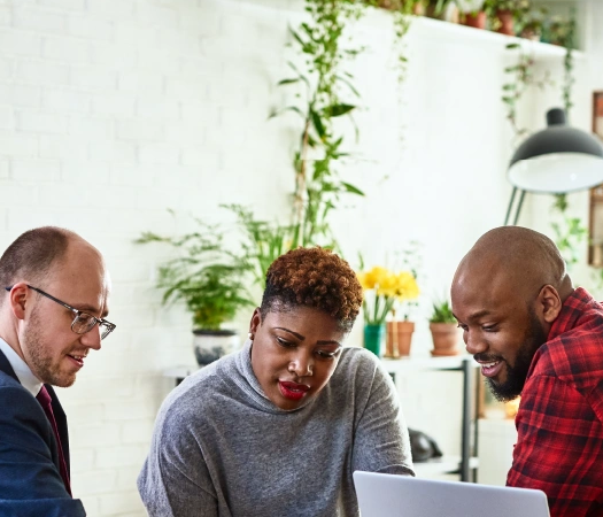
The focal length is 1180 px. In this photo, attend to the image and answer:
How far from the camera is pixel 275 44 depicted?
16.5 feet

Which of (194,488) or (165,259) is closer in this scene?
(194,488)

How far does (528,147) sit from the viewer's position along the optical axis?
4.99 m

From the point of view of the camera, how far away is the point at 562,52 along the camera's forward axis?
6.24m

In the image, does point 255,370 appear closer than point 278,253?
Yes

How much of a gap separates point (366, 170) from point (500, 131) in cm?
109

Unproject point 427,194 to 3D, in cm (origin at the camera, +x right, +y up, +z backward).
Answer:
(63, 32, -585)

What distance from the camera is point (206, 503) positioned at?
248cm

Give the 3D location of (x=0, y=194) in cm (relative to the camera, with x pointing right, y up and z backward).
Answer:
(-105, 22, -414)

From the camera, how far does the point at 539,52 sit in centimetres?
622

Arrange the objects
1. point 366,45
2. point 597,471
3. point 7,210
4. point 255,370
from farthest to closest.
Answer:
point 366,45 → point 7,210 → point 255,370 → point 597,471

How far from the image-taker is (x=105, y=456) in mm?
4423

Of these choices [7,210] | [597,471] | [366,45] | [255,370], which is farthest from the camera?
[366,45]

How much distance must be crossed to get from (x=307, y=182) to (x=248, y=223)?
443 mm

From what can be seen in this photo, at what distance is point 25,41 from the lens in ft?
13.8

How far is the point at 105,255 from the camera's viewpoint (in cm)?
439

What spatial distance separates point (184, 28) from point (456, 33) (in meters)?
1.60

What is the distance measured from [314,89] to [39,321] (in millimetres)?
3212

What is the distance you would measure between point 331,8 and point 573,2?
191cm

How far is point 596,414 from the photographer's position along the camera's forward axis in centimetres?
211

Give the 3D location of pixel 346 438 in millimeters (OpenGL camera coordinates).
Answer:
(100, -402, -2629)

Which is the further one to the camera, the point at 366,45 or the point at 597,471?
the point at 366,45

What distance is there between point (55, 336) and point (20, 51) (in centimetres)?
228
